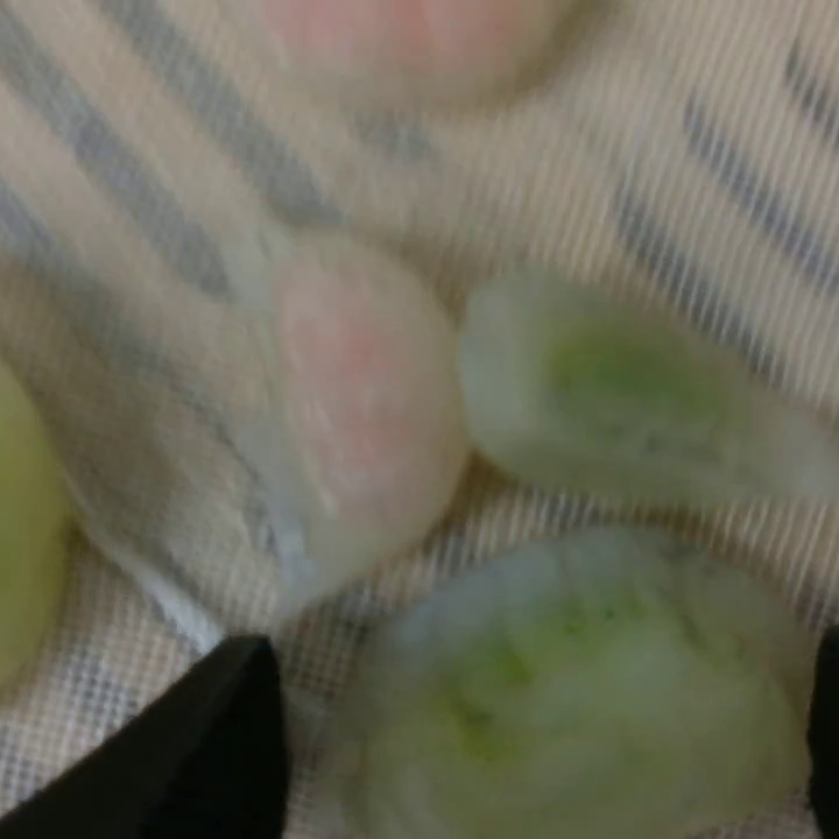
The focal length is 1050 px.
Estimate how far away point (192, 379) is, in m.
0.119
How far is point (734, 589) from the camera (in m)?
0.115
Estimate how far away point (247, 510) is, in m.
0.117
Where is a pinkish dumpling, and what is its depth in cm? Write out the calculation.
Pixel: (383, 50)
Opposite edges: (276, 53), (544, 53)
Apparent span = 544 - 276 = 268 px
True span ≈ 3.0 cm
Depth = focal length * true span / apparent span = 1050 * 3.0 / 268 = 11.8 cm
